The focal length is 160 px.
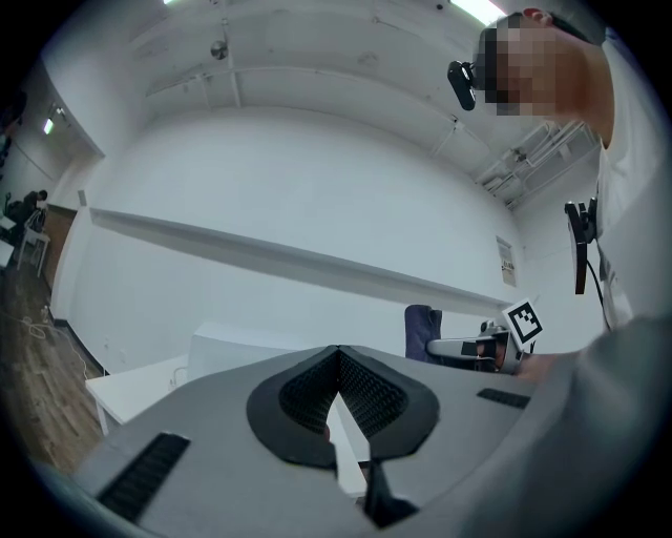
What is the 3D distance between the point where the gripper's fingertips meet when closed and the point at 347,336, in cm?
95.7

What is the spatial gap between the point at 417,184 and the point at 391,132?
80.8 cm

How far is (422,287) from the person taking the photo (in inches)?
45.69

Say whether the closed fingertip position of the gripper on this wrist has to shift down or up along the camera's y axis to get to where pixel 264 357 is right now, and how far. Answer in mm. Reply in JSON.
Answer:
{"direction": "down", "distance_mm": 238}

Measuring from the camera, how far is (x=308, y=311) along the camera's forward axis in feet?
3.213

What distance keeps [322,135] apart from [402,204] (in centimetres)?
99.1

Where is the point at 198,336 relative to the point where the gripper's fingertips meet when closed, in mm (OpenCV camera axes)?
(-401, 143, 236)

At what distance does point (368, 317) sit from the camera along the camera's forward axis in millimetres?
1036

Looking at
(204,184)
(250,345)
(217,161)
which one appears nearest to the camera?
(250,345)

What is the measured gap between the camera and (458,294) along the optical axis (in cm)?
118.3

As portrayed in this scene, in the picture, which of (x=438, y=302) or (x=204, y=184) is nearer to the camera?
(x=204, y=184)

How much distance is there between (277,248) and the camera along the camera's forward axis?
3.148 feet

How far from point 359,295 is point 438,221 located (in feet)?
3.040

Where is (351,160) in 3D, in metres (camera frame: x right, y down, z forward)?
(0.121, -0.907, 1.179)

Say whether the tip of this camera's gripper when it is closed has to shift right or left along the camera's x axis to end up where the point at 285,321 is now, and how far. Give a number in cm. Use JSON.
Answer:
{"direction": "left", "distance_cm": 33.2}

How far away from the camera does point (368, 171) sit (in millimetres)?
1173

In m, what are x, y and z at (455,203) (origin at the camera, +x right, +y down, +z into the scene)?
(1.192, -0.653, 1.314)

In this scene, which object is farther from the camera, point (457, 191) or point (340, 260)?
point (457, 191)

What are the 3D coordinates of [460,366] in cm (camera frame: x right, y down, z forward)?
(18.9, 15.1, 18.3)

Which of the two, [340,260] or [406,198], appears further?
[406,198]

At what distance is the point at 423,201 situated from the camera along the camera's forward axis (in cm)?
120.9

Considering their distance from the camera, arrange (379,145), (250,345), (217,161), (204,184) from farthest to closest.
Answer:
(379,145) → (217,161) → (204,184) → (250,345)

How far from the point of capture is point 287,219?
3.057 ft

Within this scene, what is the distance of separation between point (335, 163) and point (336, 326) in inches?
48.27

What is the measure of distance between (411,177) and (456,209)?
1.822 ft

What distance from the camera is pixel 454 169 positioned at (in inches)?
59.83

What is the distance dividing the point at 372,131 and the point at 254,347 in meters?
2.067
